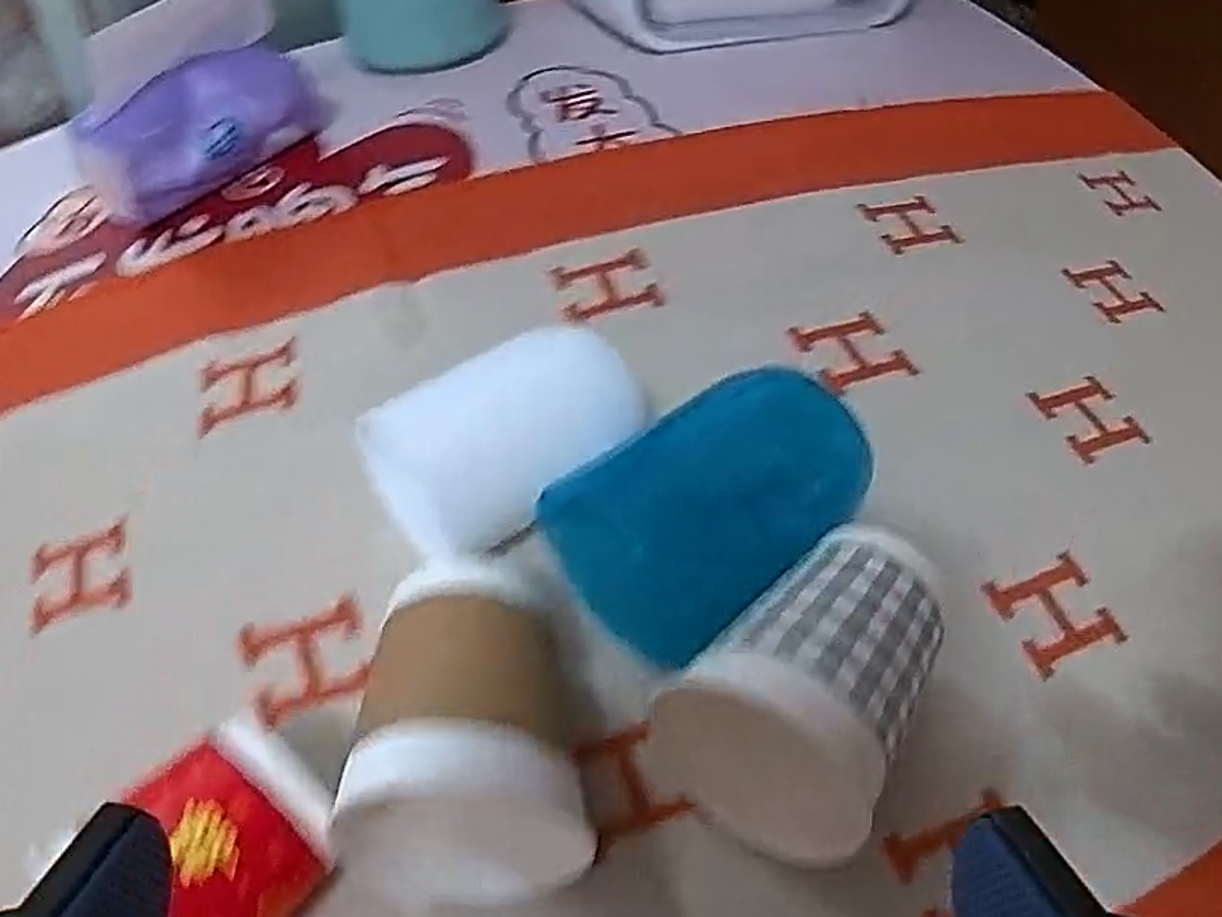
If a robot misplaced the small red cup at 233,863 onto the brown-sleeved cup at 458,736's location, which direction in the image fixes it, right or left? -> left
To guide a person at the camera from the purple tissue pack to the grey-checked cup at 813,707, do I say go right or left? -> right
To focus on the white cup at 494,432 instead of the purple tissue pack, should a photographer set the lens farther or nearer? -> nearer
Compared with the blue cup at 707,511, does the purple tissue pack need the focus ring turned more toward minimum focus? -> no
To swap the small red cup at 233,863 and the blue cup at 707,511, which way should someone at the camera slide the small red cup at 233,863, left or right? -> right
